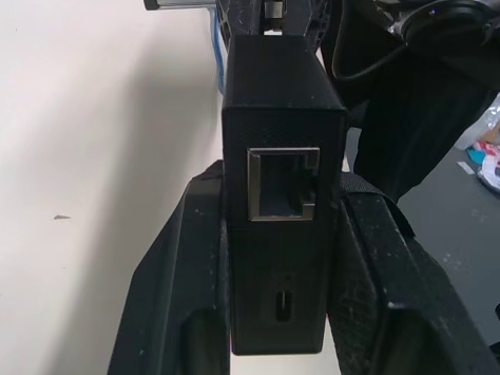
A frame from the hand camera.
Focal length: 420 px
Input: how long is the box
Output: About 6.7cm.
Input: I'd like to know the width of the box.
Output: About 1.9cm.
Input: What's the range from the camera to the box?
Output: About 6.9cm.
